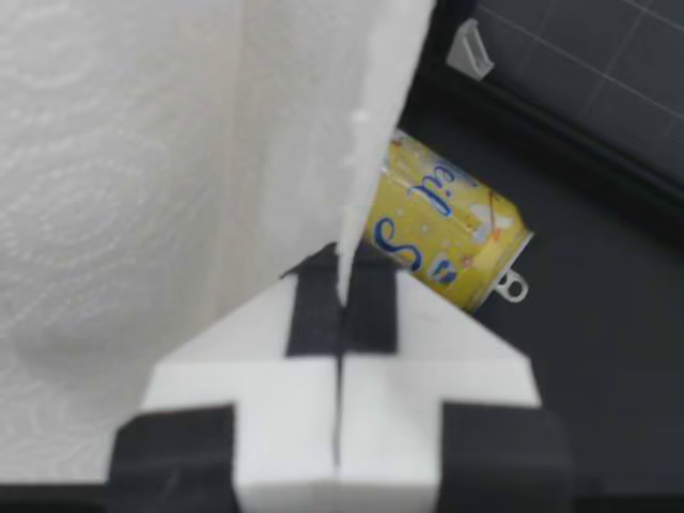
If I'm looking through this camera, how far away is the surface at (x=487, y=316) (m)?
0.378 m
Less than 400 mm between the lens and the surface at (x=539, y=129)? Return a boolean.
False
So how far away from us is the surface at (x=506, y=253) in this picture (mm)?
343 mm
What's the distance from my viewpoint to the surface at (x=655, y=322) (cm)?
40.0 cm
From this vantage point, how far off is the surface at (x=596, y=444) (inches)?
13.4 in
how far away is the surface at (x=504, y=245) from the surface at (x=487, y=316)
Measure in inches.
2.1 in
